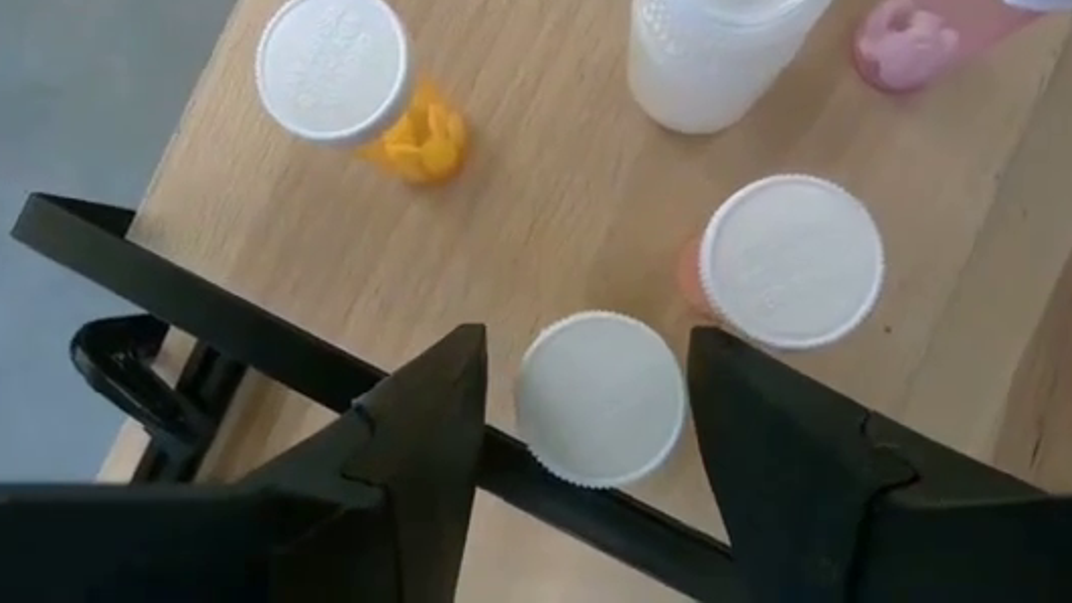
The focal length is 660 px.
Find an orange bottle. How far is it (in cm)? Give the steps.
Location: (352, 73)
Opposite edges: (339, 145), (400, 22)
Apparent size = sqrt((400 - 339)**2 + (145 - 22)**2) = 137 px
True size ~ 2.3 cm
Depth = focal length * true size / apparent size = 660 * 2.3 / 137 = 11.1 cm
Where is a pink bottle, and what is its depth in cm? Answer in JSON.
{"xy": [957, 9], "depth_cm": 12.2}
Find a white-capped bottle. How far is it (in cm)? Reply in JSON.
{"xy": [595, 395], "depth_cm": 9.8}
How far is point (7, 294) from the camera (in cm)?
129.3
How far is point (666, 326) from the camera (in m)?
0.159
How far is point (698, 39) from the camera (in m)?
0.111
